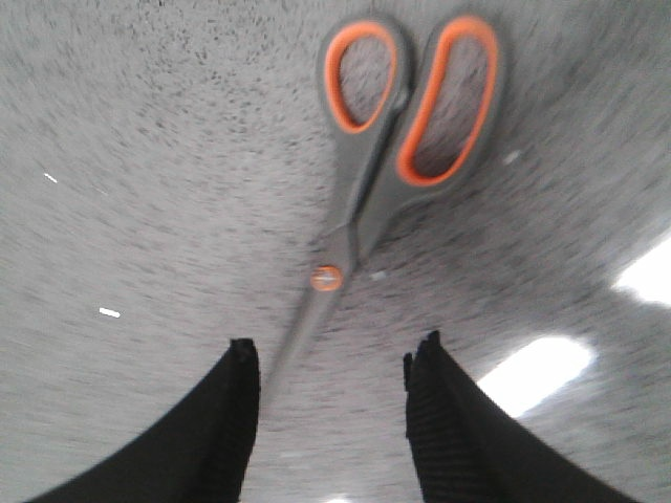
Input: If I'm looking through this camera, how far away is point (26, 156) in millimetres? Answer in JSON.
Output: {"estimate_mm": 303}
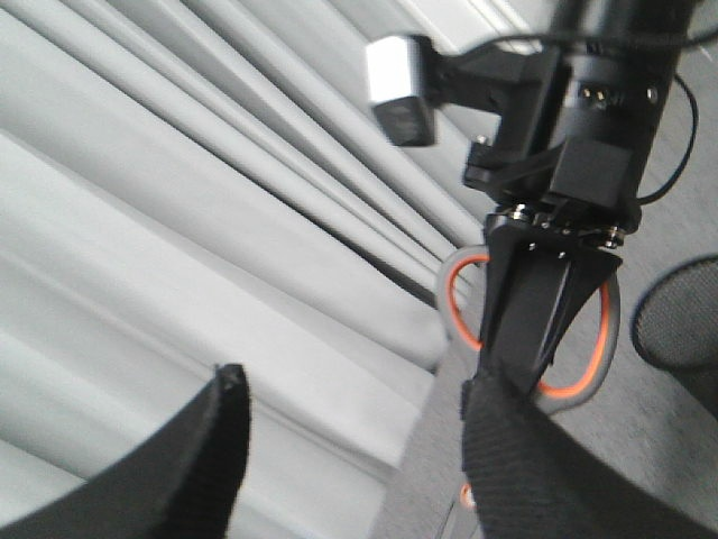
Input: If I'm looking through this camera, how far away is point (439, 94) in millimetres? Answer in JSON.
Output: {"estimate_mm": 247}
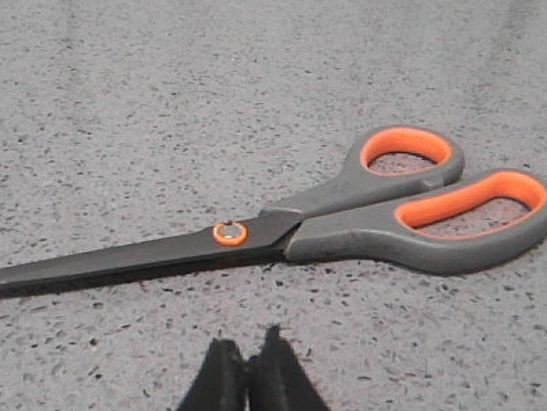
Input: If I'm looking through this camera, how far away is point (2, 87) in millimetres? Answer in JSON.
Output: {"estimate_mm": 293}
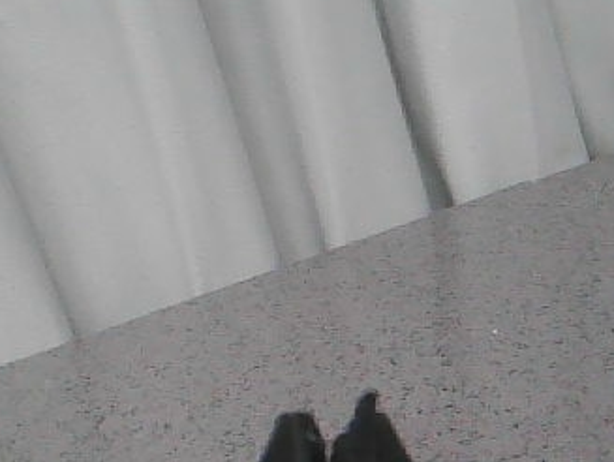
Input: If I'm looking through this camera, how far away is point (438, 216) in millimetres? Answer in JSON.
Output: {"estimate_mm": 746}
